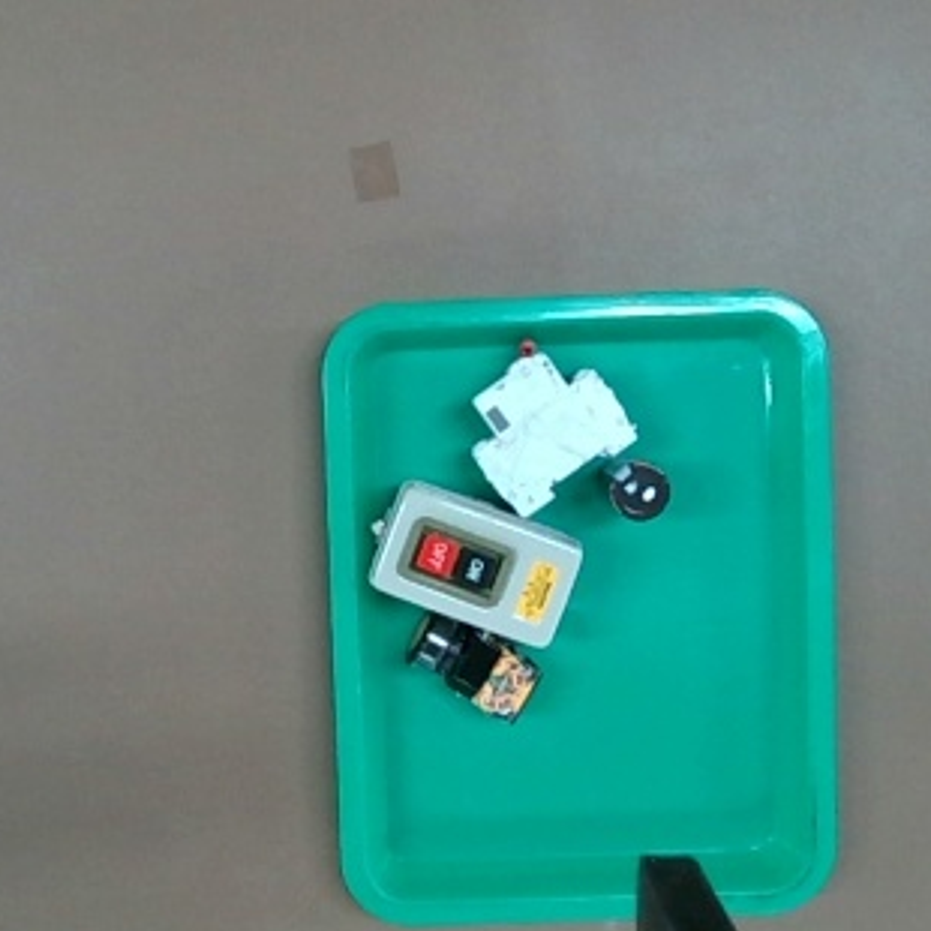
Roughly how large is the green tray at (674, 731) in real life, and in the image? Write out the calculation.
True size ≈ 33.0 cm
Edge pixels: (573, 299), (593, 917)
Size in pixels = √((593 - 573)² + (917 - 299)²) = 618 px
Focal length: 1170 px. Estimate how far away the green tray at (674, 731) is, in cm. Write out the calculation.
Depth = focal length × true size / size in pixels = 1170 × 33.0 / 618 = 62.5 cm
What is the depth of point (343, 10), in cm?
62.3
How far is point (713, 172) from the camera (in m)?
0.624
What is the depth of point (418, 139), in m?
0.625
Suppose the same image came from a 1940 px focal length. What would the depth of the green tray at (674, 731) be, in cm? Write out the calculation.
Depth = focal length × true size / size in pixels = 1940 × 33.0 / 618 = 103.6 cm
